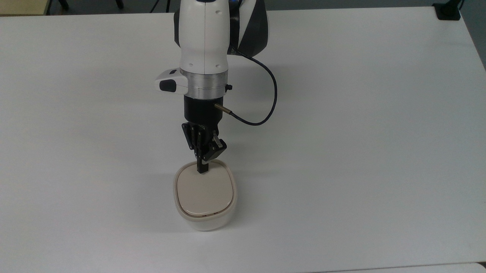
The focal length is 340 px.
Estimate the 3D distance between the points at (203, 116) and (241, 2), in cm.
23.5
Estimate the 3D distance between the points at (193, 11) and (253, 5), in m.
0.15
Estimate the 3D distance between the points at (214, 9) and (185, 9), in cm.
4.7
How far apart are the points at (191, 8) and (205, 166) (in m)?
0.32
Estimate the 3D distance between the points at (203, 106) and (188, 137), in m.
0.12
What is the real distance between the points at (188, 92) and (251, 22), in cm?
17.8
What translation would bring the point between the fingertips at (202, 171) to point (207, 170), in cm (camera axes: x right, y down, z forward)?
1.1, -0.3, -1.0
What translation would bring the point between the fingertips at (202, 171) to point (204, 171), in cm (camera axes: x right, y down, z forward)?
0.6, -0.1, -1.5
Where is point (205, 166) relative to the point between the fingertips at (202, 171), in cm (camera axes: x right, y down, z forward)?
0.9, -1.2, -2.0
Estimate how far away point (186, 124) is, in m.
0.71
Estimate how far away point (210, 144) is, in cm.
67.1
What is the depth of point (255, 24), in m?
0.64
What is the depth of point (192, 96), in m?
0.60
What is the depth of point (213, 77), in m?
0.59
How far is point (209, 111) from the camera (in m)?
0.62
